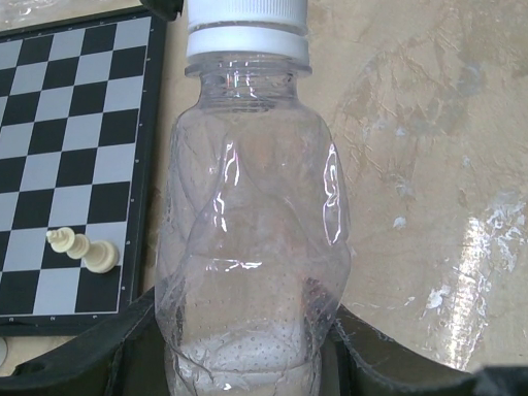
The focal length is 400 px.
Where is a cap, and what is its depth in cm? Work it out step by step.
Position in the image: (241, 11)
Edge pixels: (189, 18), (305, 18)
Size in pixels = 305 - 189 = 116 px
Actual size ≈ 2.7 cm
Distance = focal length × actual size / size in pixels = 400 × 2.7 / 116 = 9.3 cm
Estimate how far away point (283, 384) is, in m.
0.088
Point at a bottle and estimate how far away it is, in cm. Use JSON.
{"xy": [253, 269], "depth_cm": 8.7}
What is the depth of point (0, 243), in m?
0.332
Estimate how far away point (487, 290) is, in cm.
26.9
